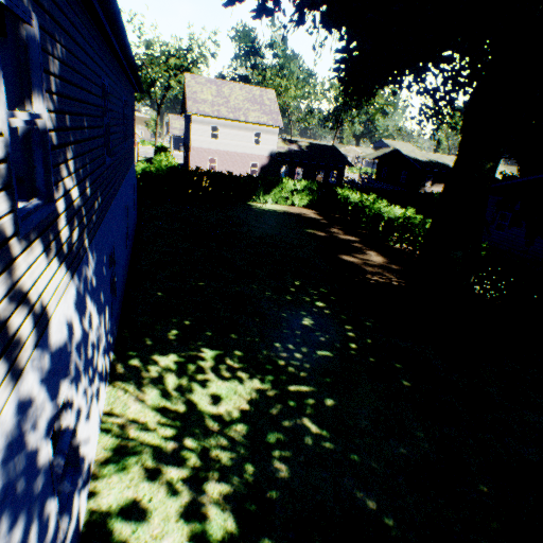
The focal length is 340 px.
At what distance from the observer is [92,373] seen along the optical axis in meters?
5.61

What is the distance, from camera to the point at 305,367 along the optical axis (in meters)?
8.83

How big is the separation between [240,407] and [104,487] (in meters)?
2.73

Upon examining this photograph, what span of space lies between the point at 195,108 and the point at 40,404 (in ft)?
131

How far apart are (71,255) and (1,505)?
8.52ft

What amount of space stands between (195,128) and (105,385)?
36.2m

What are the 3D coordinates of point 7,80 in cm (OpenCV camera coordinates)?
(-625, -456, 816)

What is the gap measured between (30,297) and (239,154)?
4021 cm

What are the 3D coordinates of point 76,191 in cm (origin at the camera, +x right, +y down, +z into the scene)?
(-247, -102, 437)

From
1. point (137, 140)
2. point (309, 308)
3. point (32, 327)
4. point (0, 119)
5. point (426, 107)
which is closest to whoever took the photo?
point (0, 119)

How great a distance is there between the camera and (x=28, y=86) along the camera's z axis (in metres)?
2.94

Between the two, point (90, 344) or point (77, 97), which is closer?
point (77, 97)

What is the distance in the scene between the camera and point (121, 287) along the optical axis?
10510mm

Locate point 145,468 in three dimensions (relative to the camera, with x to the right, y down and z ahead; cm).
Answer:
(-209, 328, 579)

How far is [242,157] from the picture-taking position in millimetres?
40573

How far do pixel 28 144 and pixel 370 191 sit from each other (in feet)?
103

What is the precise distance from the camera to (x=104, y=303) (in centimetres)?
689

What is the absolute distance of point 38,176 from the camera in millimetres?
3179

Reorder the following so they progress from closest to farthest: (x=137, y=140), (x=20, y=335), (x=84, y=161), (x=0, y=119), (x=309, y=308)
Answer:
(x=0, y=119) → (x=20, y=335) → (x=84, y=161) → (x=309, y=308) → (x=137, y=140)

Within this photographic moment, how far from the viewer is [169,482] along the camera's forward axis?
5.61m

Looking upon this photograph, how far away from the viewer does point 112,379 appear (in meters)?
7.65

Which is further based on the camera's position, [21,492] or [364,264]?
[364,264]

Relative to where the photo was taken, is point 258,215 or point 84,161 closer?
point 84,161
